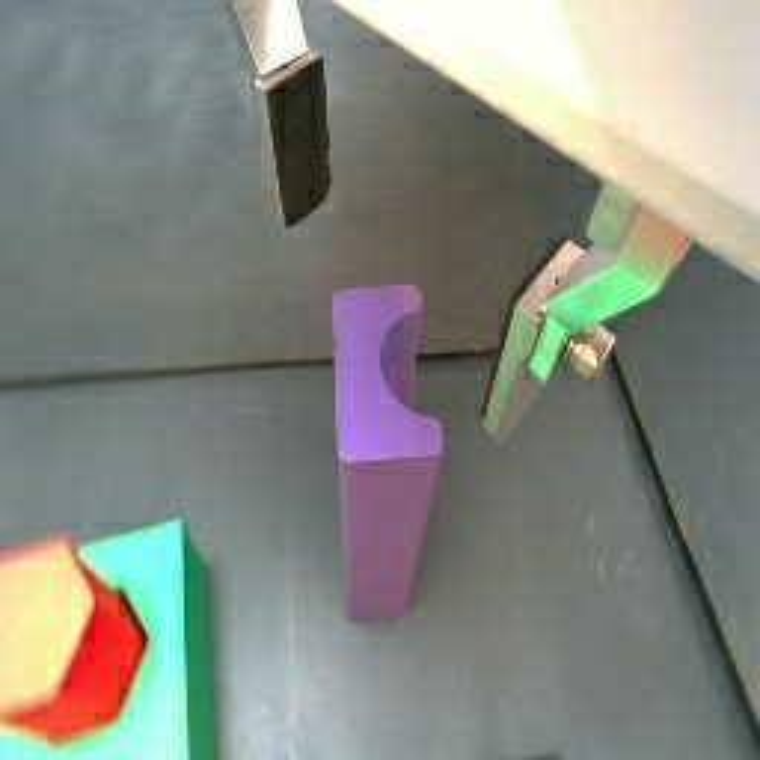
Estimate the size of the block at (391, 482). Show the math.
Actual size ~ 15.0 cm
Opposite edges: (381, 289), (398, 615)
Size in pixels = sqrt((398 - 381)**2 + (615 - 289)**2) = 326 px
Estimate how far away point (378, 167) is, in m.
0.327
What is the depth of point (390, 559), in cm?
21.1
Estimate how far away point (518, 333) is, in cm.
11.4
